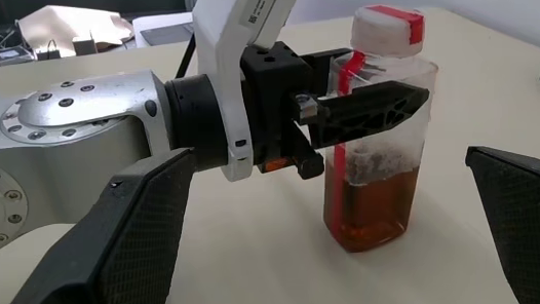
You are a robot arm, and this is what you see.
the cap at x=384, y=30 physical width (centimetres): 4
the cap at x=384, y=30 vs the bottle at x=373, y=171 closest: cap
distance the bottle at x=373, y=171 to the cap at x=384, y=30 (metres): 0.08
